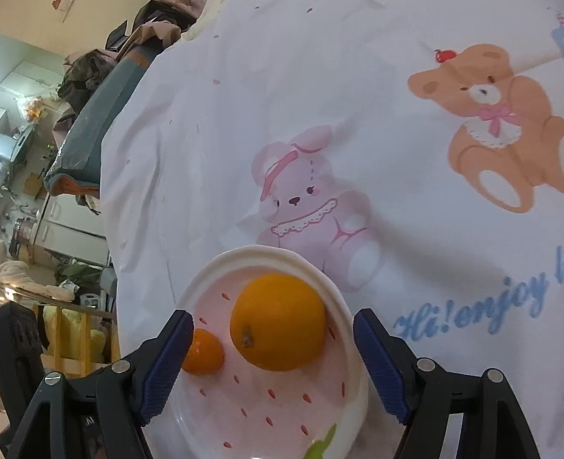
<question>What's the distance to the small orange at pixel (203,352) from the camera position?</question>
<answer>19.2 cm.</answer>
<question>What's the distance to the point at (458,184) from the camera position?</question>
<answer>12.4 cm.</answer>
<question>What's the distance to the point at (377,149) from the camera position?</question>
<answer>16.6 cm.</answer>
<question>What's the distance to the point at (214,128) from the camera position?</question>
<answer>27.9 cm.</answer>
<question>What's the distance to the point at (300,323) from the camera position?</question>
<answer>13.9 cm.</answer>
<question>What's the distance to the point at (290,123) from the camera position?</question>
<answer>23.5 cm.</answer>
